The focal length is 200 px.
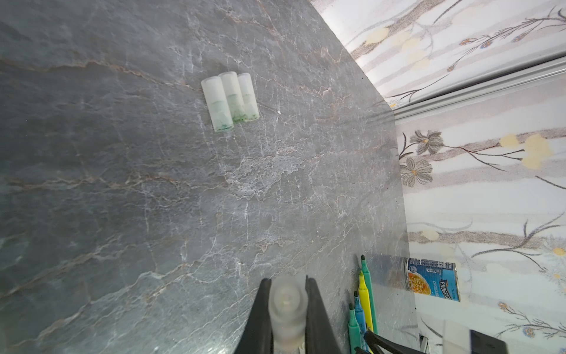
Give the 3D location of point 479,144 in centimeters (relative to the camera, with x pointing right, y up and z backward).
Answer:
(58.4, 8.7, -60.8)

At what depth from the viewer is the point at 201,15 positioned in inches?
6.29

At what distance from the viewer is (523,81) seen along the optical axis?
54.6 centimetres

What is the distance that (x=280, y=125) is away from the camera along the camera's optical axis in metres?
0.219

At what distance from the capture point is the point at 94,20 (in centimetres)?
10.9

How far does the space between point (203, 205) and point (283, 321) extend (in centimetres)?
10.0

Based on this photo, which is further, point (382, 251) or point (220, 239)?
point (382, 251)

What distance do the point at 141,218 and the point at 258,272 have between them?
0.326 ft

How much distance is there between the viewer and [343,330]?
27.1 cm

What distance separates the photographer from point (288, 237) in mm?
207

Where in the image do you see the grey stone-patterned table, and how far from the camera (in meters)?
[123, 183], 0.110 meters

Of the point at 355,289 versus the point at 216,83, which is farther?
the point at 355,289

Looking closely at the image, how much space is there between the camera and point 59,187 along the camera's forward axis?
0.093 meters

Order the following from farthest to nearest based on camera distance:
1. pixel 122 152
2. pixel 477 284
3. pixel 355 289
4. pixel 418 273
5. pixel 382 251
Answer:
pixel 477 284
pixel 418 273
pixel 382 251
pixel 355 289
pixel 122 152

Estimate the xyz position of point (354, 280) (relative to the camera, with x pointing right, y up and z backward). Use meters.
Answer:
(0.101, -0.155, -0.310)

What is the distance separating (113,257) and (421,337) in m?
0.896

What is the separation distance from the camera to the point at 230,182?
0.532ft

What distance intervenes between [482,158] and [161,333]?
2.727 feet
